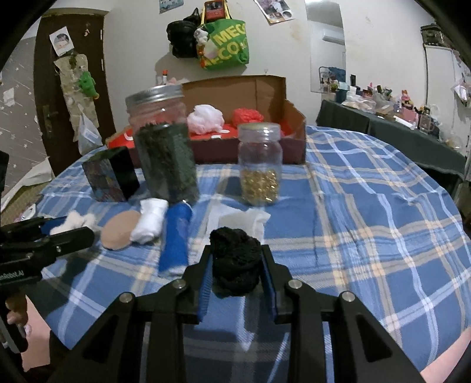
Viewing this photo on a small screen that starts at the top and scrolls down, which of the tall dark-filled jar at pixel (165, 147) or the black knitted ball at pixel (235, 262) comes into view first?

The tall dark-filled jar

If this photo were flipped horizontally, which side would the white rolled cloth at pixel (149, 224) be on, right or left?

Right

Is it false that the white rolled cloth at pixel (149, 224) sits right of the photo's centre?

Yes

